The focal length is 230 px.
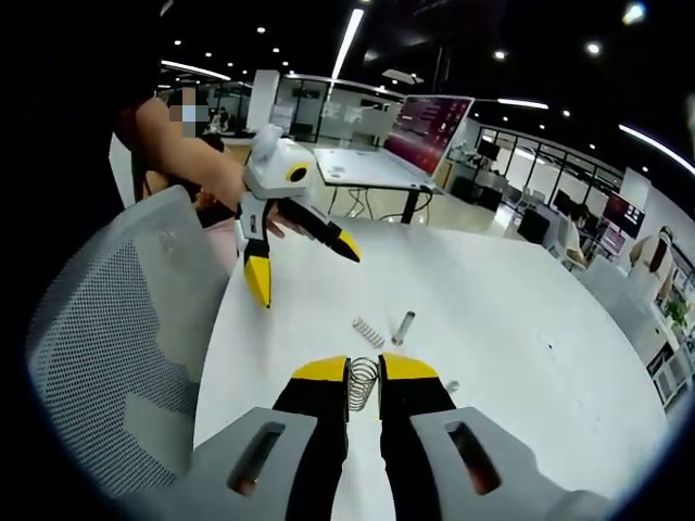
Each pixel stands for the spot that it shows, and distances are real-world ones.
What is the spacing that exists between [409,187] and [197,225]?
1.388 ft

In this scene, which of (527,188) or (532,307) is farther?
(527,188)

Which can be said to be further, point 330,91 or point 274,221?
point 330,91

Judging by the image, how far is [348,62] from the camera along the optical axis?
407.4cm

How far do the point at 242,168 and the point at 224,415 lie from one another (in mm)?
291

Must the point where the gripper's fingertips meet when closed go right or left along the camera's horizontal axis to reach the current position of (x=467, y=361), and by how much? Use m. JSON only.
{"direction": "right", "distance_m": 0.159}

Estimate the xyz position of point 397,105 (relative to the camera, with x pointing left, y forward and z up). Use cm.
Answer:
(-104.0, 493.8, 389.1)

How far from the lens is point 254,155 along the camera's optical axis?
0.220 metres

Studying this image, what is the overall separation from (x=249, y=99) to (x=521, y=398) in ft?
20.186

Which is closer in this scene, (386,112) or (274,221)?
(274,221)

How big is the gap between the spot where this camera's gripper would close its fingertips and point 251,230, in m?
0.172

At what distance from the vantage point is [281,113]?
4709mm

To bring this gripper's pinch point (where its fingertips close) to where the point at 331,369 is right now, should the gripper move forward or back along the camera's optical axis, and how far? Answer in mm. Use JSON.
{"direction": "back", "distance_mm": 33}

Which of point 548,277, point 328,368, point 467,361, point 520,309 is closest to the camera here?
point 328,368

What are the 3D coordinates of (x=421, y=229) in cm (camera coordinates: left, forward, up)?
(-19.5, 67.6, 8.4)

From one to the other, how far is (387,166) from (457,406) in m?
0.566

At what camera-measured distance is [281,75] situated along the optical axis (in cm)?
415.0

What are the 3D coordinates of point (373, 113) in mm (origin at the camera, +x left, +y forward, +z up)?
(-393, 5017, 3642)

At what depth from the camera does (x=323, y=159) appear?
1.860 ft

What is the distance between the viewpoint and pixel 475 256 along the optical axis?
59.8 centimetres

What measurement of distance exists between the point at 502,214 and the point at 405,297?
18.276 feet

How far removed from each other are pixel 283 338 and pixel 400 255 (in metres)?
0.323

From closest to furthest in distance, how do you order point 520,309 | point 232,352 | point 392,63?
1. point 232,352
2. point 520,309
3. point 392,63

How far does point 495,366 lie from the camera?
0.930 ft

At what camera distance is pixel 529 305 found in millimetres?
442

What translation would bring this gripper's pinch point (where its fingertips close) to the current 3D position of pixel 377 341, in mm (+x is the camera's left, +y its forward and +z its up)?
(-23, 168, -51)

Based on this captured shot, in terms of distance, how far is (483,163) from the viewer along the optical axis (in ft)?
14.763
